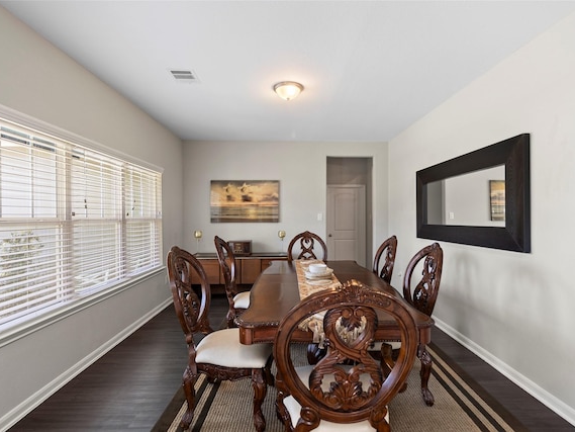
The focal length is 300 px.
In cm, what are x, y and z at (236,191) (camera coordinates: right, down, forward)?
(-85, -41, 509)

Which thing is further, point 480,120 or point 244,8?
point 480,120

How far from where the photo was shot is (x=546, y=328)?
2055 millimetres

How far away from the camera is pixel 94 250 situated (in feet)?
9.25

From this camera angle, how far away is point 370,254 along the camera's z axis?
18.3 ft

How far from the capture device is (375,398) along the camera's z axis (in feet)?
3.86

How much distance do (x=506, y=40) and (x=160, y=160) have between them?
13.0 ft

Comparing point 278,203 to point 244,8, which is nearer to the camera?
point 244,8

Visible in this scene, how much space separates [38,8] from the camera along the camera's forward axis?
188 centimetres

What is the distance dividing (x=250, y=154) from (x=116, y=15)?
3.22 m

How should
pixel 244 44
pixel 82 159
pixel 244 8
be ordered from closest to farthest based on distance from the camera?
pixel 244 8
pixel 244 44
pixel 82 159

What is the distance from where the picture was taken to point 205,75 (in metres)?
2.72

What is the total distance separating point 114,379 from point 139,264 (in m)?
1.55

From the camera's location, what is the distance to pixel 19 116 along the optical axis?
1979 millimetres

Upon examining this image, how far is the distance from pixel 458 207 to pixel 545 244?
3.53 ft

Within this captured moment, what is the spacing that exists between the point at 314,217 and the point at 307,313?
4.07m

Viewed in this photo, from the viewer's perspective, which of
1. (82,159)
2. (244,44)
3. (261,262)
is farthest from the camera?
(261,262)

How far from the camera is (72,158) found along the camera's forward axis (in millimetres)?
2541

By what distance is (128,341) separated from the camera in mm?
3126

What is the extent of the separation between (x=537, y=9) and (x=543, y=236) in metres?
1.47

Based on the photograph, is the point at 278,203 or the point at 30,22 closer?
the point at 30,22

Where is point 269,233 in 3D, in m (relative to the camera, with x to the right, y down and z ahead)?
(-0.31, 0.29, 5.11)

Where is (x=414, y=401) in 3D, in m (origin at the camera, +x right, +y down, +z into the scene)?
(0.88, 1.28, 2.06)
